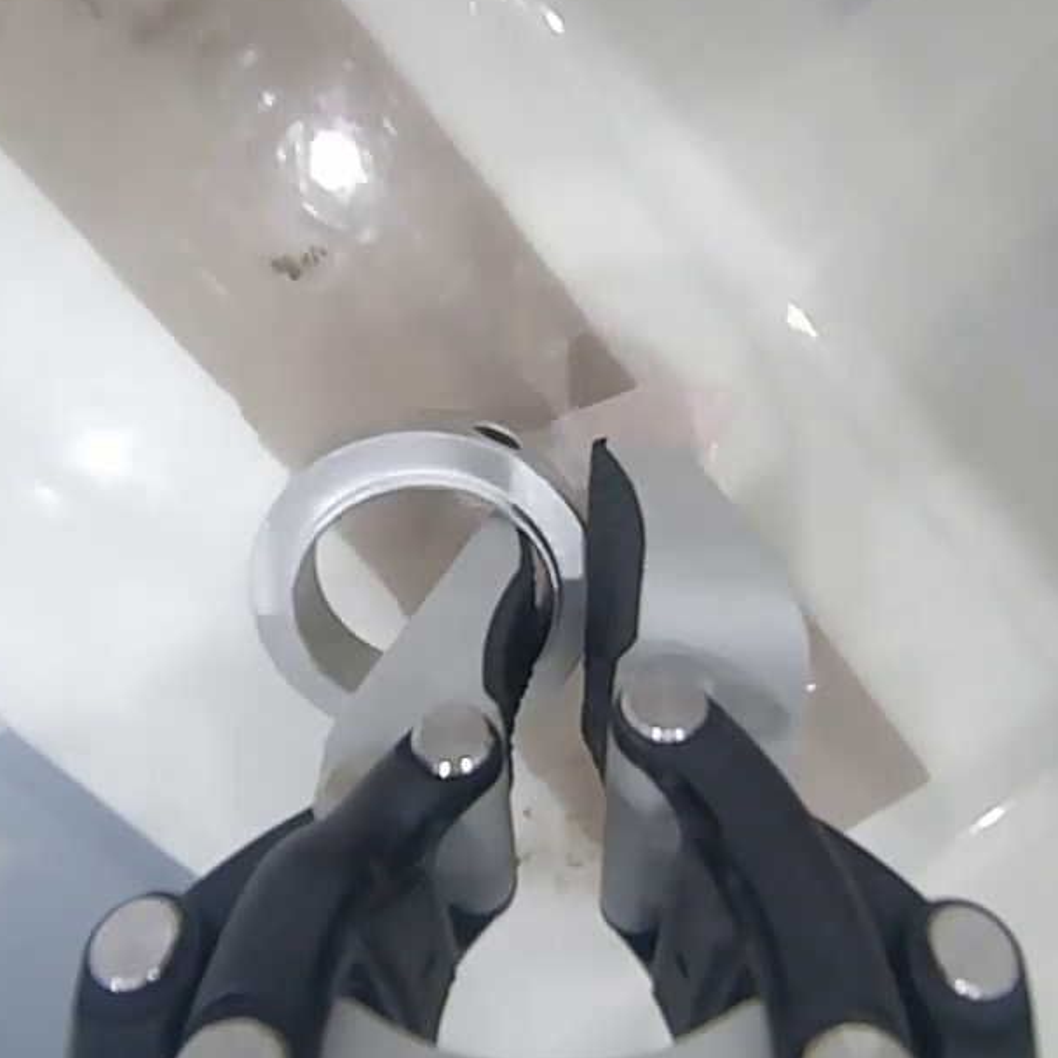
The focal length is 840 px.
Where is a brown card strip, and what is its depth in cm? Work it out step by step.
Position in the image: (150, 44)
Endpoints: (135, 292), (398, 77)
Size in the image = √((398 - 135)² + (292 - 77)²) = 340 px
Real size ≈ 5.7 cm
Distance = focal length · real size / size in the image = 840 · 5.7 / 340 = 14.1 cm
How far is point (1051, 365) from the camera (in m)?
0.14
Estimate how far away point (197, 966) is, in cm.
6.9
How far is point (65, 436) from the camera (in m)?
0.15
